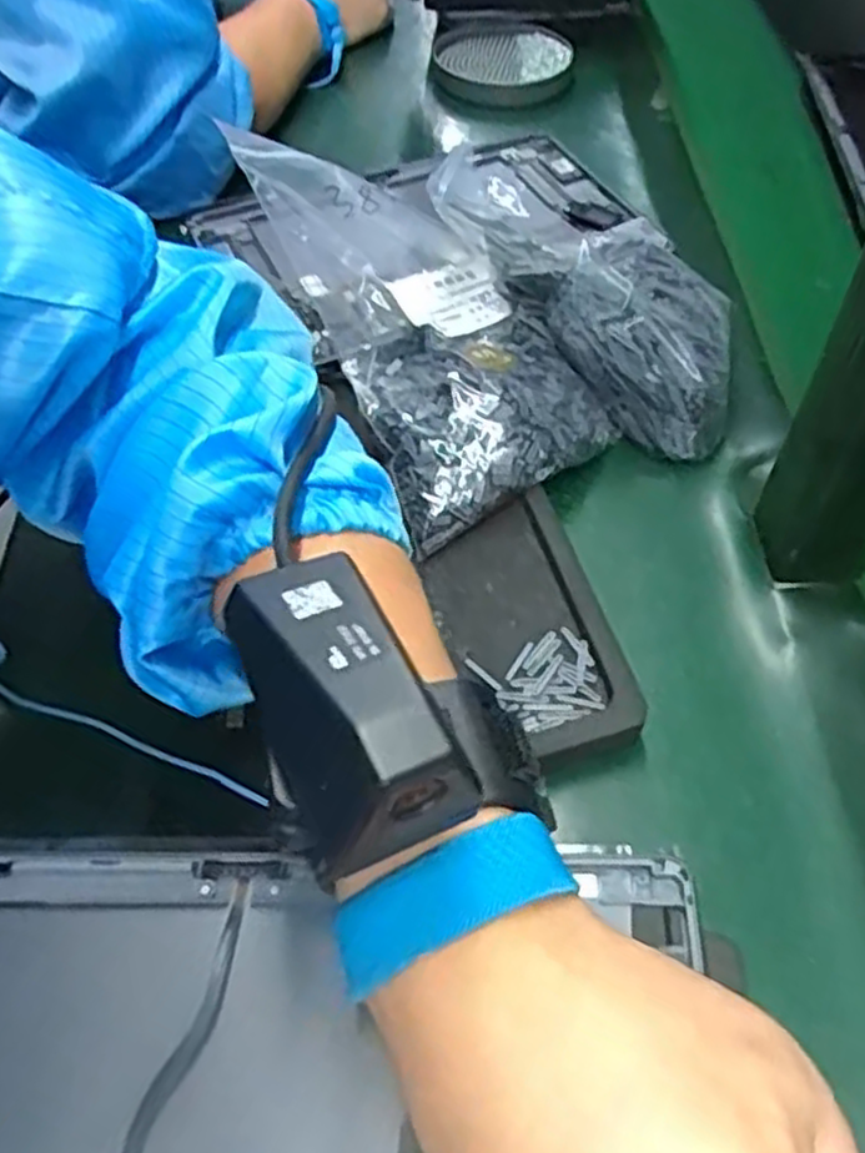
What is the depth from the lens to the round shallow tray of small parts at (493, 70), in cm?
70.6
